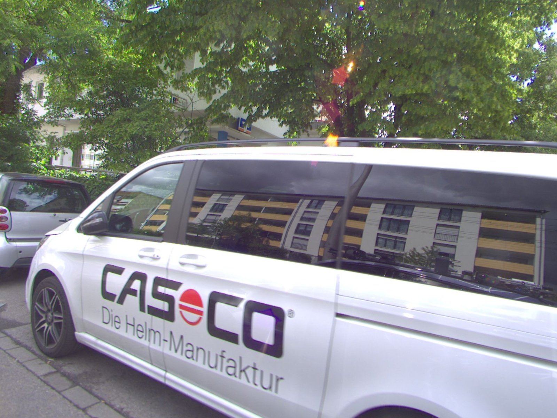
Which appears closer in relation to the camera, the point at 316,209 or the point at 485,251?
the point at 485,251

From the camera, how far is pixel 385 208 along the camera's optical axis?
63.8 inches

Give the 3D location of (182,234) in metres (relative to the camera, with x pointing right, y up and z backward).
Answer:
(-0.63, -0.17, -2.29)

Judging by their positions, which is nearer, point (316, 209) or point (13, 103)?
point (316, 209)

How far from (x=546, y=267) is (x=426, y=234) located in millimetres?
447

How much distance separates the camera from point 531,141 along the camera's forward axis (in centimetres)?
142

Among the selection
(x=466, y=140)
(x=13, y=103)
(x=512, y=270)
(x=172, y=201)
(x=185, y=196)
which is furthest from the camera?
(x=13, y=103)

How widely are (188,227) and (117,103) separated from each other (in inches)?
291

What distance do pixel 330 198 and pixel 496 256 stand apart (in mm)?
791

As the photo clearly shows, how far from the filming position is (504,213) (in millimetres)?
1335

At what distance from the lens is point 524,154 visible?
1.35 m

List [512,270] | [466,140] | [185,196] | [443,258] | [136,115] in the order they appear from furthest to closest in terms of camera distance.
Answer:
[136,115] > [185,196] > [466,140] > [443,258] > [512,270]

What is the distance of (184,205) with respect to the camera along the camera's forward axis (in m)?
2.34

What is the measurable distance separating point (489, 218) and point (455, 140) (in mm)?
379

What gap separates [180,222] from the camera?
238 cm

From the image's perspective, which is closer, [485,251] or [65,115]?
[485,251]

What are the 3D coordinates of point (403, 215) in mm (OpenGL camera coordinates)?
(584, -32, -1579)

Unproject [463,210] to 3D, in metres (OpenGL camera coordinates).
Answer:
(0.81, -0.01, -1.46)

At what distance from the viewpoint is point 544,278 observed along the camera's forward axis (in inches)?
48.9

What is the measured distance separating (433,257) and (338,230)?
45 cm

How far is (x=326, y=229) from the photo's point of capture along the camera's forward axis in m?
1.76

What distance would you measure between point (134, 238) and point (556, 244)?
2.51 meters

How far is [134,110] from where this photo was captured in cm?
793
